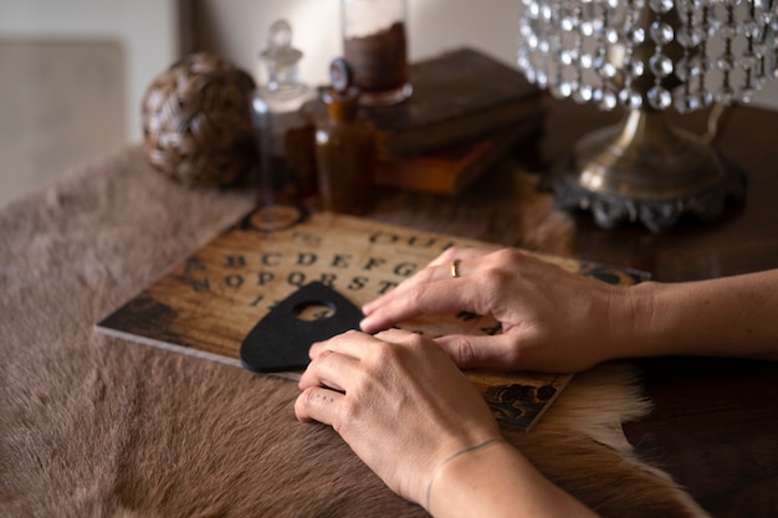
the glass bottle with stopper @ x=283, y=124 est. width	5 cm.
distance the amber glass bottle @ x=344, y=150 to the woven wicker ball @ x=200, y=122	12 cm.
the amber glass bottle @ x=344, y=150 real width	4 cm.
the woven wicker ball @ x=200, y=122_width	10 cm.
